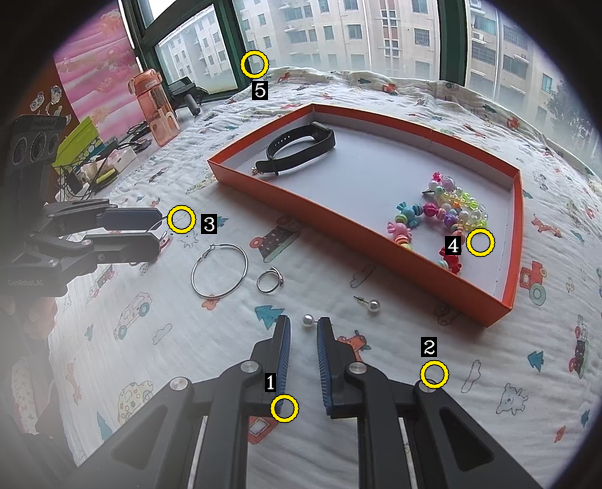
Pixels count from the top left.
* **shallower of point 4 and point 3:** Point 4.
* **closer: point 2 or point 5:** Point 2.
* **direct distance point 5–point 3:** 65.2 cm.
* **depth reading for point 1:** 10.8 cm.
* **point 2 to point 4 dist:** 11.3 cm.
